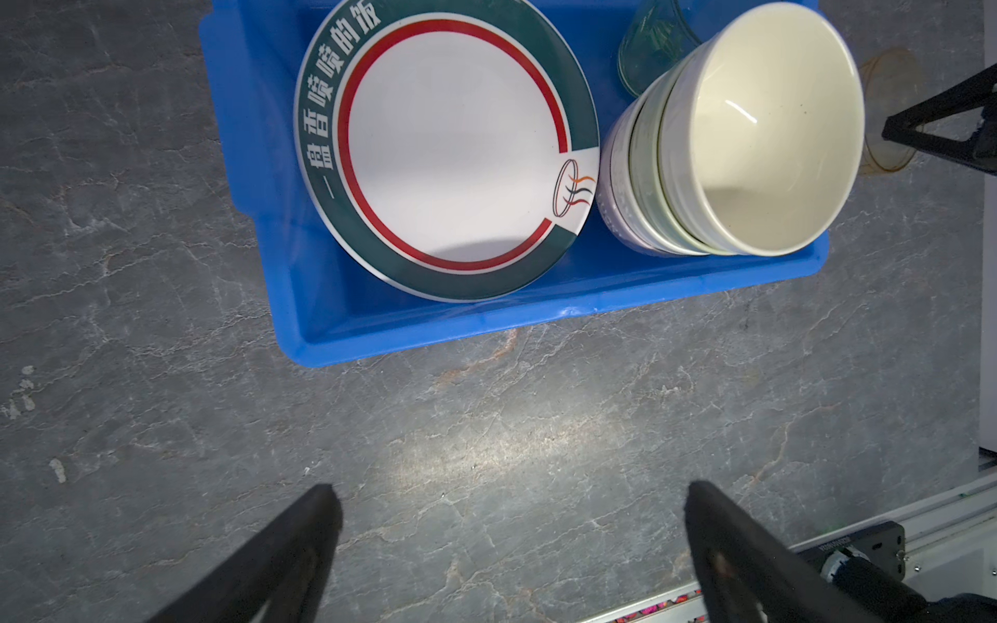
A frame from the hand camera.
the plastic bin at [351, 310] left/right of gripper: Left.
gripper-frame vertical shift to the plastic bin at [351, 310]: Down: 3.6 cm.
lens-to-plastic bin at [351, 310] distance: 27.2 cm.
